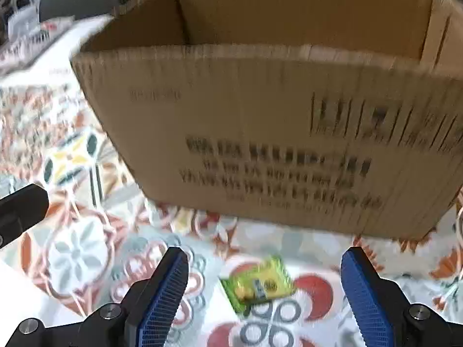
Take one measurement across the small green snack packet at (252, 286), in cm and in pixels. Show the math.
True span ~ 4.6 cm
Opposite edges: (227, 298), (287, 270)
Span in pixels = sqrt((287 - 227)**2 + (298 - 270)**2) = 66 px
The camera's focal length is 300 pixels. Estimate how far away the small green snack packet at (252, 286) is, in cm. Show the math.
Depth = focal length * true span / span in pixels = 300 * 4.6 / 66 = 20.9 cm
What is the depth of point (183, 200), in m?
0.235
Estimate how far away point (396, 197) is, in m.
0.168
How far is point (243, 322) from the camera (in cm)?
19.1
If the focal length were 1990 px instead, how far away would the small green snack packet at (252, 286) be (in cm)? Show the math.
Depth = focal length * true span / span in pixels = 1990 * 4.6 / 66 = 138.7 cm
